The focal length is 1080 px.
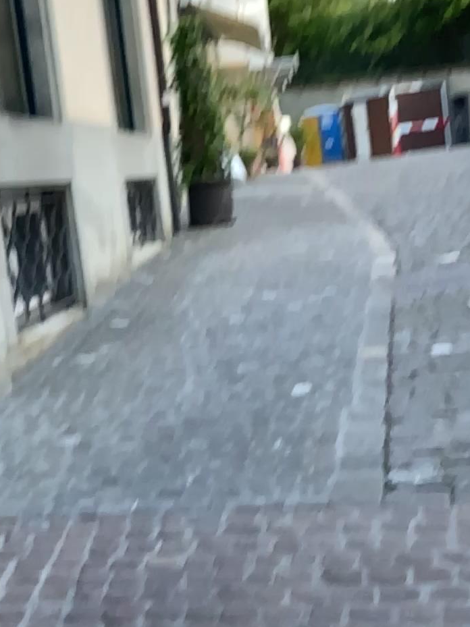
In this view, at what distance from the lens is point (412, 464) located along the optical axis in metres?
3.66

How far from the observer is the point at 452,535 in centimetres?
306

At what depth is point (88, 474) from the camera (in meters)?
3.95

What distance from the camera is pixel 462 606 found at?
2.65 m

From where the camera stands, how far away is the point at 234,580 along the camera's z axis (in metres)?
2.94

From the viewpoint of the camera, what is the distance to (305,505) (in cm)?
345

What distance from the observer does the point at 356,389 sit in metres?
4.62
